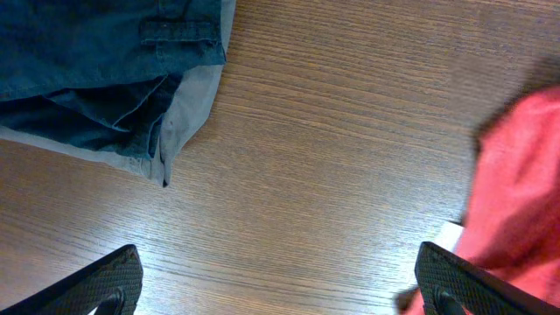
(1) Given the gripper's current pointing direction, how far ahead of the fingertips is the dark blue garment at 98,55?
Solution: 109 millimetres in the pointing direction.
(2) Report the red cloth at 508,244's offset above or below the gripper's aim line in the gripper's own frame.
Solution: Go 94 millimetres down.
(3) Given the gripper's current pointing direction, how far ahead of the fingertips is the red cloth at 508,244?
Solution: 106 millimetres in the pointing direction.
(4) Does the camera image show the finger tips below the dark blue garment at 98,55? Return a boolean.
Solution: True.
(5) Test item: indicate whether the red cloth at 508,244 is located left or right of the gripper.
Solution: That's right.
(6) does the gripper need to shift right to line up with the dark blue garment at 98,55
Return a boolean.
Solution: False
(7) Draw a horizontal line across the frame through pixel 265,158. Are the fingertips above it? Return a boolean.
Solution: False.
